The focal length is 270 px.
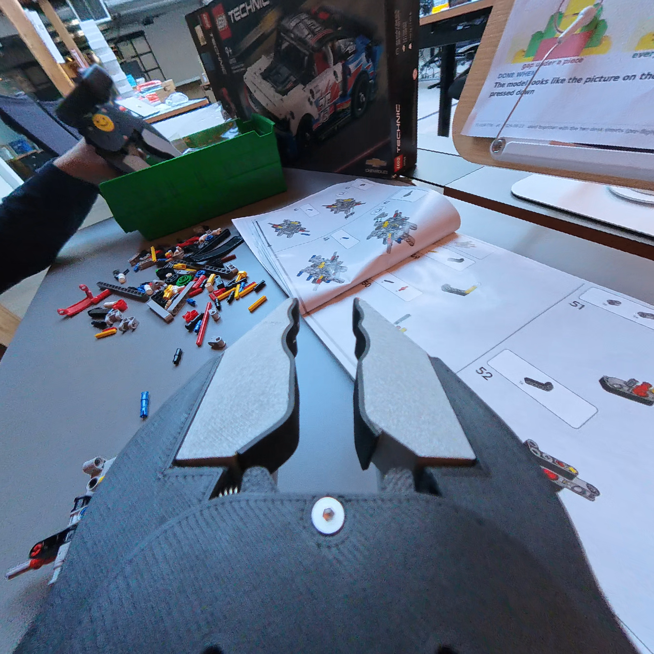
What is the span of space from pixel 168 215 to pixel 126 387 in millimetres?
340

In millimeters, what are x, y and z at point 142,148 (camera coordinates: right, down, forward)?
(-314, -304, 468)

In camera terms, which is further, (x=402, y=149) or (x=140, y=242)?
(x=140, y=242)

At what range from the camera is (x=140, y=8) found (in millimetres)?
4775

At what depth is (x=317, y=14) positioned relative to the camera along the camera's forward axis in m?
0.365

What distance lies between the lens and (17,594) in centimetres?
15.6

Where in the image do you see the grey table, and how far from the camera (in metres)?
(88, 389), 0.259 metres

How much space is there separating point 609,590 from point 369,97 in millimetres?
509

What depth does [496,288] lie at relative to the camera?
0.228 metres

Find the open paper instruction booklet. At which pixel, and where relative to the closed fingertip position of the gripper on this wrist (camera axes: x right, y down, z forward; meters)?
(460, 318), offset (0.105, 0.007, 0.062)

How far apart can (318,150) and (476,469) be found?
22.89 inches

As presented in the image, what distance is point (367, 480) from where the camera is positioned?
0.512 feet

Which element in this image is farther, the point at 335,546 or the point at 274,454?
the point at 274,454

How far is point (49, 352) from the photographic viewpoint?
31.7cm

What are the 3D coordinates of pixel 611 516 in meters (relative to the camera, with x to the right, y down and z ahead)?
(0.126, 0.084, 0.122)

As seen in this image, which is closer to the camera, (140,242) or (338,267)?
(338,267)

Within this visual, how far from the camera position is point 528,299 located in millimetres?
213

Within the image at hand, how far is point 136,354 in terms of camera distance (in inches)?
11.00

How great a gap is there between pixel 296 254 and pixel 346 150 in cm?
26.7
